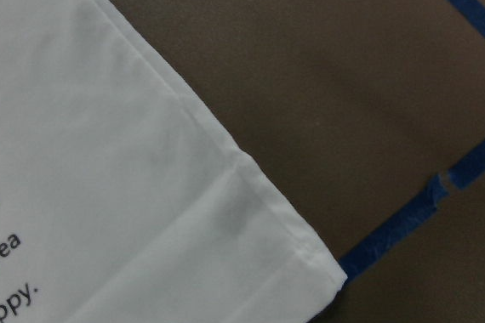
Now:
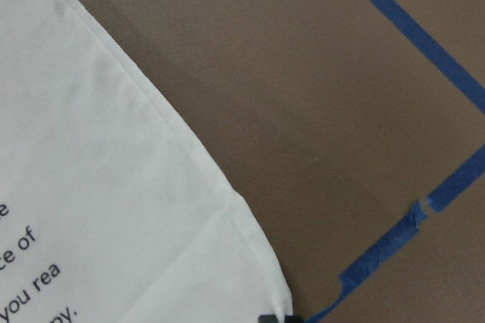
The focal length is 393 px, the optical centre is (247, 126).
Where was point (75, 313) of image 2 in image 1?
[35, 290]
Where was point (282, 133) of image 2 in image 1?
[279, 92]
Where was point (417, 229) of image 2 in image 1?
[434, 208]
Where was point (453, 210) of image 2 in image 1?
[478, 186]
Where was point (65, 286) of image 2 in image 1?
[25, 259]
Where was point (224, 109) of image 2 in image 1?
[212, 63]
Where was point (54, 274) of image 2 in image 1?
[13, 245]
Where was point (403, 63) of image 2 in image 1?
[425, 13]
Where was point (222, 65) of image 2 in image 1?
[212, 13]
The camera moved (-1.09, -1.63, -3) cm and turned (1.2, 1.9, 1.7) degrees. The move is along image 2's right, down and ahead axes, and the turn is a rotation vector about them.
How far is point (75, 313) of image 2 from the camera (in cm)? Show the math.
Same point in image 1: (35, 290)
Lens distortion: small
With the camera's turn undone = (35, 290) rotated by (-1.2, -1.9, -1.7) degrees = (21, 310)
Shift in x = 21 - 75 = -54 px
Pixels from centre = 21 - 247 = -226 px
Depth = (focal length * move right - pixels from centre * move ahead) / shift = (393 * (-1.09) - (-226) * (-3)) / (-54) = (-428.37 - 678) / (-54) = -1106.37 / (-54) = 20.5 cm
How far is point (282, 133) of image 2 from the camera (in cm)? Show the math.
Same point in image 1: (279, 92)
Lens distortion: small
With the camera's turn undone = (279, 92) rotated by (-1.2, -1.9, -1.7) degrees = (265, 100)
Shift in y = 100 - 133 = -33 px
Pixels from centre = 100 - 126 = -26 px
Depth = (focal length * move down - pixels from centre * move ahead) / shift = (393 * (-1.63) - (-26) * (-3)) / (-33) = (-640.59 - 78) / (-33) = -718.59 / (-33) = 21.8 cm
